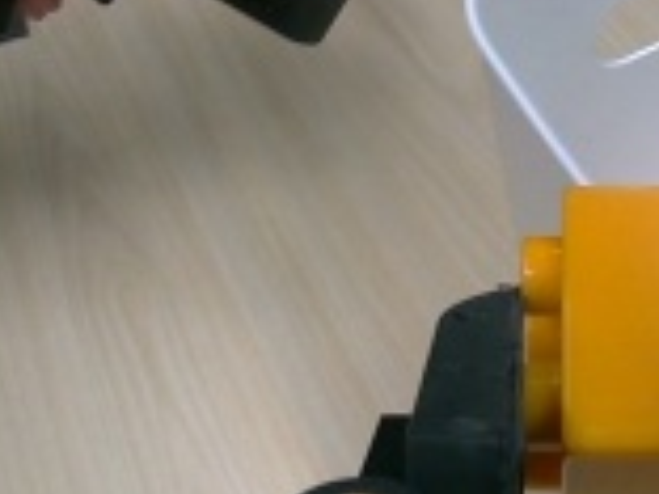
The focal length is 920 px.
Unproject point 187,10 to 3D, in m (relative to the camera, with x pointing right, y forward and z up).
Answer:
(-0.065, 0.478, 0.114)

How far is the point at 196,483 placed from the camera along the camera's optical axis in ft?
1.072

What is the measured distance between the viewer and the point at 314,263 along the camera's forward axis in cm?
36.9

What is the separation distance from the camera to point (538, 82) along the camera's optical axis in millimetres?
260

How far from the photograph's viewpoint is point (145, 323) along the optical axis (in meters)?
0.372

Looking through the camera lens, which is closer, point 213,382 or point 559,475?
point 559,475

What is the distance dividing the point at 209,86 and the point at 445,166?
4.85 inches

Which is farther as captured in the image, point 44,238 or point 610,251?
point 44,238

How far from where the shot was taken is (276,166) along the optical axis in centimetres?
40.4

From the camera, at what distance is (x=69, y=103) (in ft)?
1.499

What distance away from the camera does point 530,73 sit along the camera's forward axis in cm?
25.6

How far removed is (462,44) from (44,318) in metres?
0.209

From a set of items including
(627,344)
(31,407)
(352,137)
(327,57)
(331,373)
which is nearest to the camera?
(627,344)

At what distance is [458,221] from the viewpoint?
363 mm

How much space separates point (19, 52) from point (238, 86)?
0.117 metres

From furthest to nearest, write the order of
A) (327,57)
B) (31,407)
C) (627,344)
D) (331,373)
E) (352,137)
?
(327,57) → (352,137) → (31,407) → (331,373) → (627,344)

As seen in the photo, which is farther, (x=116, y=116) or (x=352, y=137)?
(x=116, y=116)

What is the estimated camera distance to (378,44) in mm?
433

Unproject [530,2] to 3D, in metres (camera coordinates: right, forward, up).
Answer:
(0.052, 0.238, 0.064)

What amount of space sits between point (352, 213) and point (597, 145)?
0.118 metres

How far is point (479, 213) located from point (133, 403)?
0.146 meters

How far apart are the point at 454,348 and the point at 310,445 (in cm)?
24.2

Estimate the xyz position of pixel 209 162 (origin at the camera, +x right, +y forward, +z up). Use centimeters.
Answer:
(-4.8, 41.4, 3.5)
